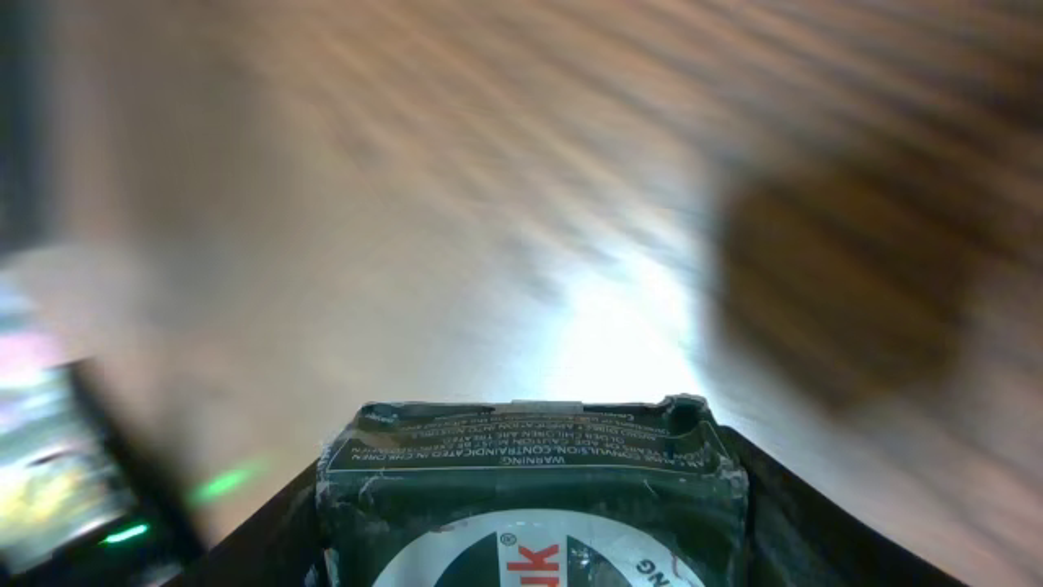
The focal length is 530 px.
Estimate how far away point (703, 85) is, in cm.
12.1
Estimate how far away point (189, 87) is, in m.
0.244
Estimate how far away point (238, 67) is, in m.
0.219
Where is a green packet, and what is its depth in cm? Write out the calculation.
Position in the image: (556, 494)
Opposite edges: (316, 491), (747, 491)
Apparent size = 747 - 316 = 431 px
Physical size ≈ 6.1 cm
Distance = focal length × physical size / apparent size = 530 × 6.1 / 431 = 7.5 cm
